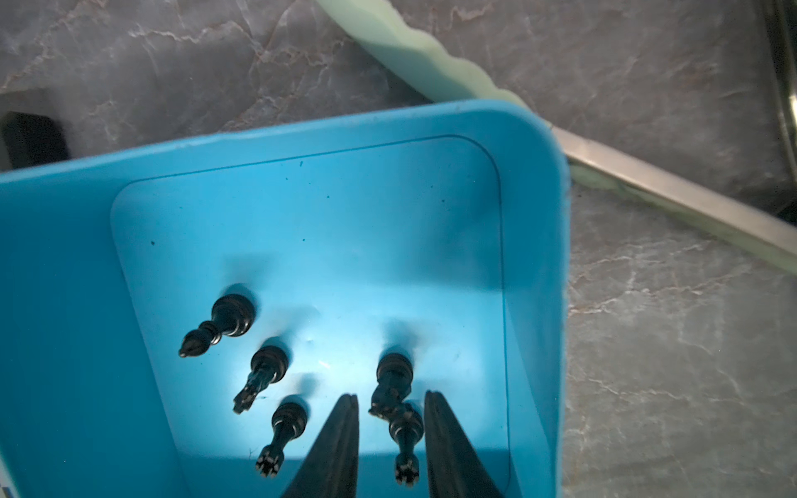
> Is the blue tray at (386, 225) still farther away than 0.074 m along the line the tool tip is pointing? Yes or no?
No.
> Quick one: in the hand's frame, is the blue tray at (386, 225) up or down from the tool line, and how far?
Up 0.039 m.
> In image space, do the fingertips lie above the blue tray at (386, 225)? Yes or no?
No.
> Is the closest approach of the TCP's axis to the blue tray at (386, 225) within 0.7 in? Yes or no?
No.
